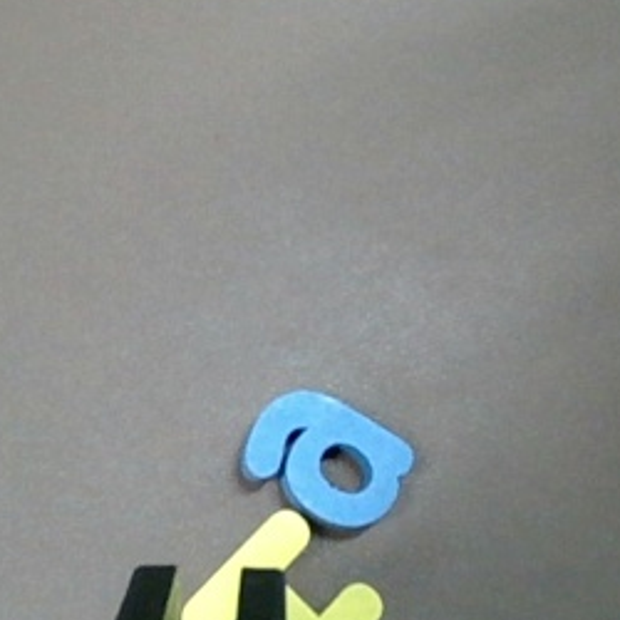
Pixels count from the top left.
In the picture, would the blue foam letter at (326, 460) be moved right or left to get to the flat yellow foam letter at (214, 611)?
Left.
Is the blue foam letter at (326, 460) narrow enough to go between the gripper's fingers at their full opening of 0.07 m?
Yes.
In the camera image, is the blue foam letter at (326, 460) up or down from the flat yellow foam letter at (214, 611)?
Up.
